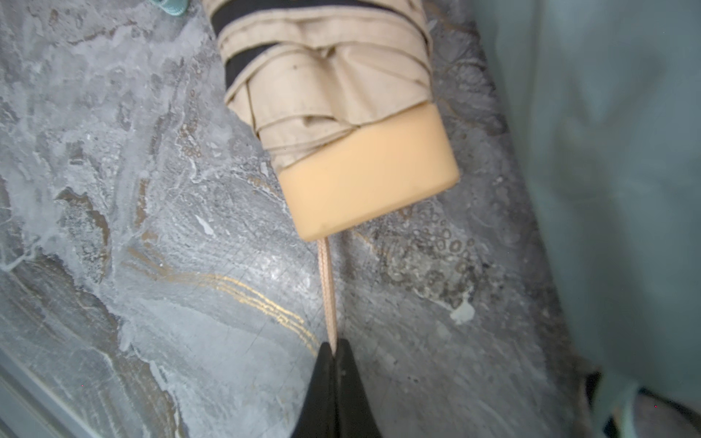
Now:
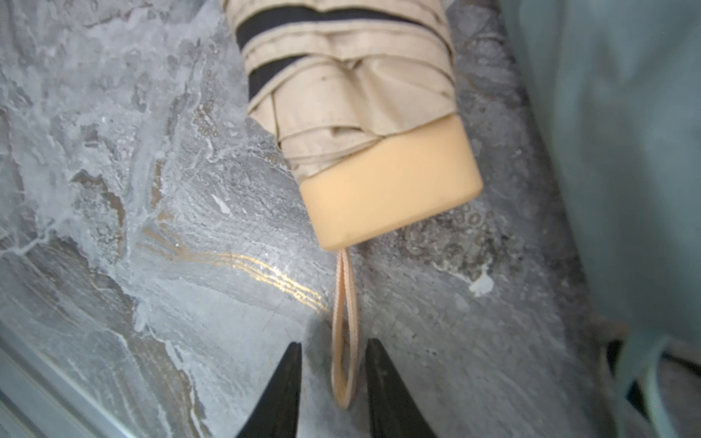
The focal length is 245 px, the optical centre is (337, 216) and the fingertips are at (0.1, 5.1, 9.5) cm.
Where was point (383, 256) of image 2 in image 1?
[365, 281]
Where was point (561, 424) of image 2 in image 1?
out of view
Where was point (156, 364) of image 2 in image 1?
[141, 384]
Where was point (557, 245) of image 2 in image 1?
[538, 275]
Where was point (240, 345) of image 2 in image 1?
[223, 367]
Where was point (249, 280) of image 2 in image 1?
[233, 302]
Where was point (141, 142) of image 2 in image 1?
[126, 161]
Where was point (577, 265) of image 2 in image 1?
[557, 295]
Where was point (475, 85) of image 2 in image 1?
[456, 111]
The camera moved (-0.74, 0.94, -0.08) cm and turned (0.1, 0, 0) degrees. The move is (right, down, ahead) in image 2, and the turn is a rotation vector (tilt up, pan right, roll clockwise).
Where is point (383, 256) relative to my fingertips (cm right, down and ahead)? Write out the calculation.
In image 1: (365, 281)
Lens distortion: small
Without the rotation = (365, 281) rotated by (-0.1, 0, 0) degrees = (365, 281)
Shift in y = 281 - 256 = 25 px
Pixels from centre = 281 - 216 = 65 px
Depth = (focal length * move down - pixels from centre * move ahead) / shift = (245 * 0.94 - 65 * (-0.08)) / 25 = (230.3 - (-5.2)) / 25 = 235.5 / 25 = 9.4 cm
Right of the camera = (x - centre x) * depth / focal length = (383 - 337) * 9.4 / 245 = 1.8 cm
Down from the camera = (y - centre y) * depth / focal length = (256 - 216) * 9.4 / 245 = 1.5 cm
Offset = (right, down, depth) - fingertips = (1.8, 1.5, 9.4) - (0.1, 5.1, 9.5) = (1.7, -3.6, -0.1) cm
Would the fingertips close on that exact spot? no
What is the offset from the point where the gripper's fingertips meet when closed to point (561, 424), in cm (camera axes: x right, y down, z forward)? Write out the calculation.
In image 1: out of view, so can't triangulate
Depth by eye: about 8.4 cm
Right of the camera: about 7.7 cm
Down from the camera: about 6.7 cm
Offset = (right, down, depth) - fingertips = (7.7, 6.7, 8.4) - (0.1, 5.1, 9.5) = (7.6, 1.6, -1.1) cm
Would the fingertips close on that exact spot? no
